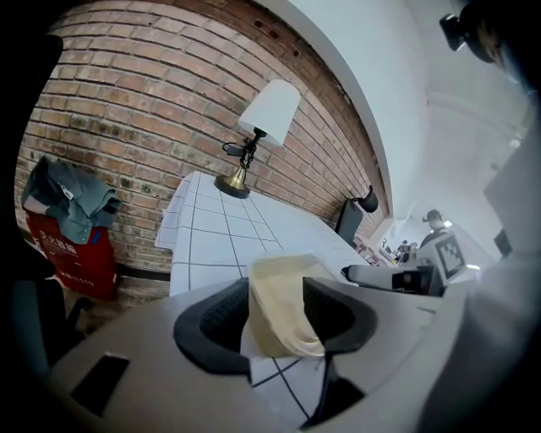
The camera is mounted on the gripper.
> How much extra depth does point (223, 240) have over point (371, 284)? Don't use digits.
eight centimetres
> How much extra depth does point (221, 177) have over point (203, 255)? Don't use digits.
twenty-six centimetres
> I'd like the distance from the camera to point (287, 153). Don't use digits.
fifty-six centimetres
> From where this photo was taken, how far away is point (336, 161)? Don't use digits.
seventy-two centimetres
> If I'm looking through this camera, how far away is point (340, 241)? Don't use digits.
sixty-five centimetres
